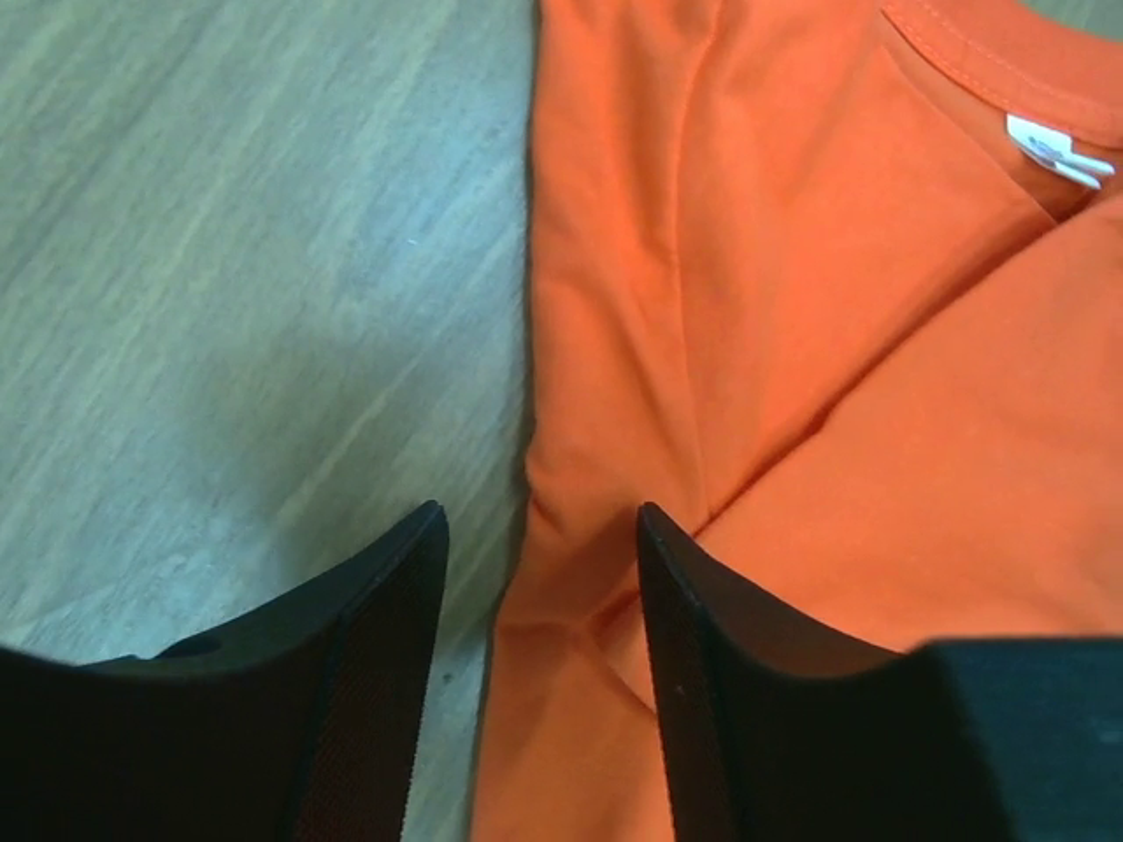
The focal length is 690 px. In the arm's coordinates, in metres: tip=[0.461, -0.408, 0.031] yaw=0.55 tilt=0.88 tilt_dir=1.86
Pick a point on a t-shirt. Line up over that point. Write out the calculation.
T-shirt: pixel (829, 316)
Spot straight below the gripper: (535, 503)
Error right in the image: about 0.077 m
Error up in the image: about 0.043 m
Image right, in the arm's axes = (cos(yaw), sin(yaw)) = (cos(0.55), sin(0.55)) = (0.853, 0.523)
Image up, in the arm's axes = (-sin(yaw), cos(yaw)) = (-0.523, 0.853)
Move = error right * image right + error up * image up = 0.077 * (0.853, 0.523) + 0.043 * (-0.523, 0.853) = (0.043, 0.077) m
Target = tip + move = (0.461, -0.408) + (0.043, 0.077) = (0.504, -0.331) m
Length of the move = sqrt(0.043^2 + 0.077^2) = 0.088 m
Lined up before the move (within 0.02 m)? 0.088 >= 0.02, so no
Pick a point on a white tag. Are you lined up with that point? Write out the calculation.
White tag: pixel (1046, 144)
Spot straight below the gripper: (535, 503)
Error right in the image: about 0.149 m
Error up in the image: about 0.093 m
Image right, in the arm's axes = (cos(yaw), sin(yaw)) = (cos(0.55), sin(0.55)) = (0.853, 0.523)
Image up, in the arm's axes = (-sin(yaw), cos(yaw)) = (-0.523, 0.853)
Move = error right * image right + error up * image up = 0.149 * (0.853, 0.523) + 0.093 * (-0.523, 0.853) = (0.078, 0.157) m
Target = tip + move = (0.461, -0.408) + (0.078, 0.157) = (0.539, -0.251) m
Length of the move = sqrt(0.078^2 + 0.157^2) = 0.175 m
Lined up (within 0.02 m)? 0.175 >= 0.02, so no
